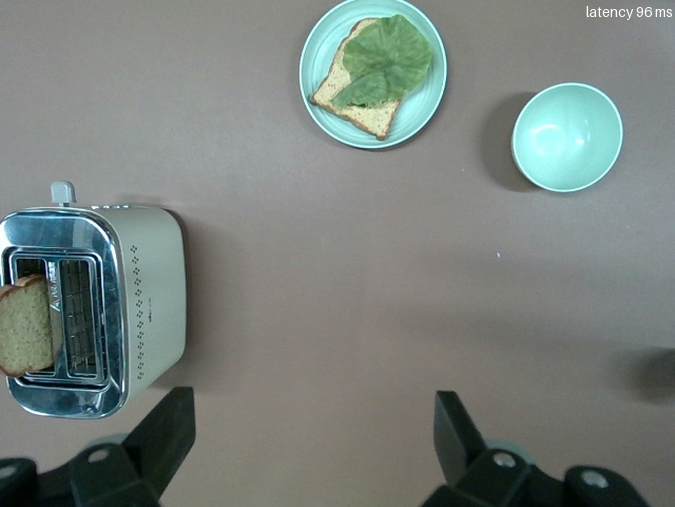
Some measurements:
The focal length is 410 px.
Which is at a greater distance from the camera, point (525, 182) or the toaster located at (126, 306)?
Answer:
point (525, 182)
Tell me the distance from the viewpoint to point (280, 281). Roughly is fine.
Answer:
around 624 millimeters
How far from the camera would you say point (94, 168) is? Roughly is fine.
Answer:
around 619 millimeters
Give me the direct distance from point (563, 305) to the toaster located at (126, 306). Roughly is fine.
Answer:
around 591 millimeters
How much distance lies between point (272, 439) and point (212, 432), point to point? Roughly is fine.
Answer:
around 100 millimeters
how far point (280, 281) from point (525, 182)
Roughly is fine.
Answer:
around 385 millimeters
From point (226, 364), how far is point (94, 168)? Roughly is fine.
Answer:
around 364 millimeters
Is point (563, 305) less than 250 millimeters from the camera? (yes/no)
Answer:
no
